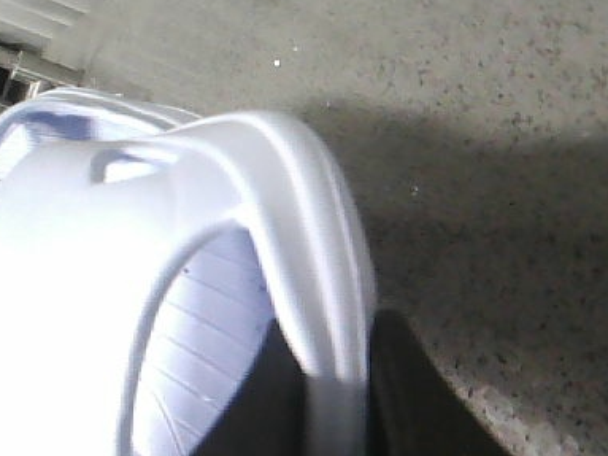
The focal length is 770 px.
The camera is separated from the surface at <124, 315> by 12.9 cm.
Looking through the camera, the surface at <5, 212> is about 16.9 cm away.
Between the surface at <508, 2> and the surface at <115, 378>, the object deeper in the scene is the surface at <508, 2>.
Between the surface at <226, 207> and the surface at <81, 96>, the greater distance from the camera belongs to the surface at <81, 96>.
